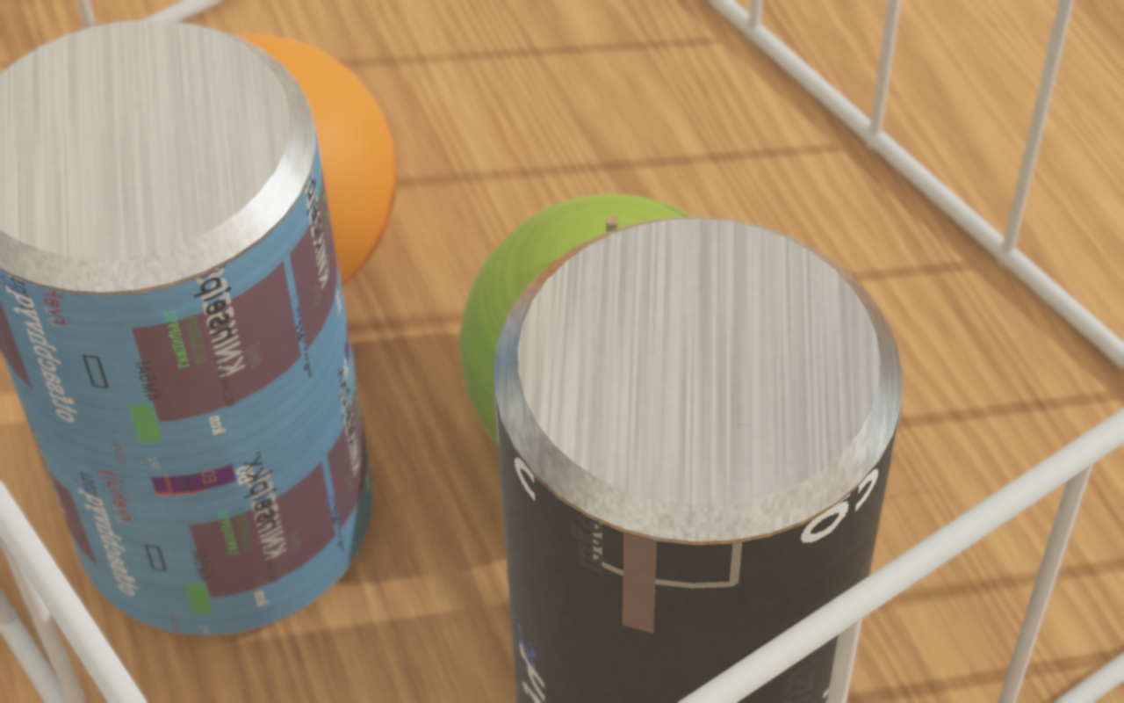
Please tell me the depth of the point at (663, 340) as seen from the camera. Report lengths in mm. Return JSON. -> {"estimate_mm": 329}
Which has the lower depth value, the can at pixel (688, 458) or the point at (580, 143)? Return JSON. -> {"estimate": "can at pixel (688, 458)"}
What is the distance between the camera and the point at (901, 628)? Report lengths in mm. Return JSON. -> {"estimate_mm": 436}
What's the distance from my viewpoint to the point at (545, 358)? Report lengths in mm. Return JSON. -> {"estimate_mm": 328}
